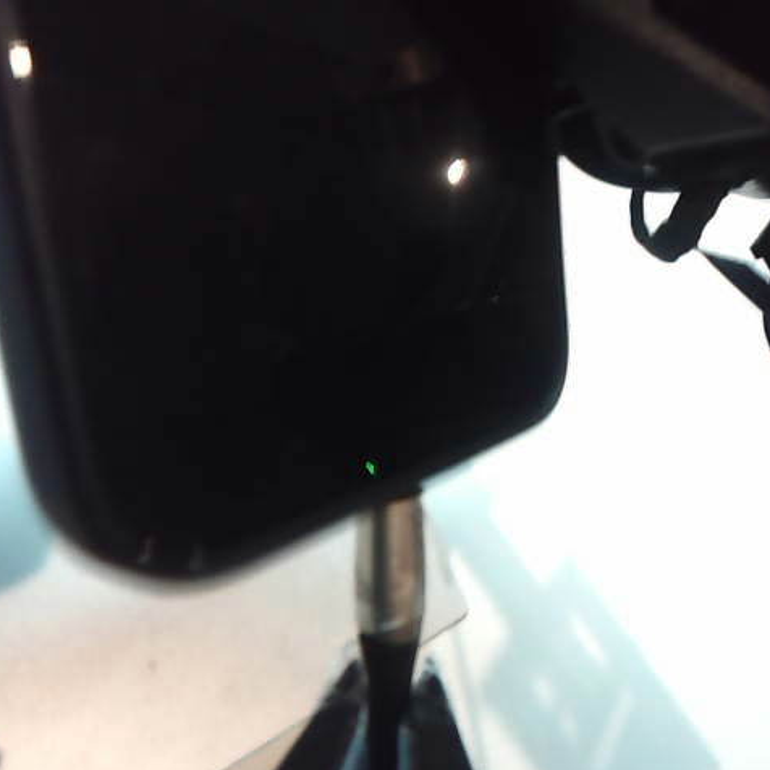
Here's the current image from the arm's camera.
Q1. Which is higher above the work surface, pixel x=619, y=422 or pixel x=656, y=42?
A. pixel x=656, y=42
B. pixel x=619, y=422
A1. A

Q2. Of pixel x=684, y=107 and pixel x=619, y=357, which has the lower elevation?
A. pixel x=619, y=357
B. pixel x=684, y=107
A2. A

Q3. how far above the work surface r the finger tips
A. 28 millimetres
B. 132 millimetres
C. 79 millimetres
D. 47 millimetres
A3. B

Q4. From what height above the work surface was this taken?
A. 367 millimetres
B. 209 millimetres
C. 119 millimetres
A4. B

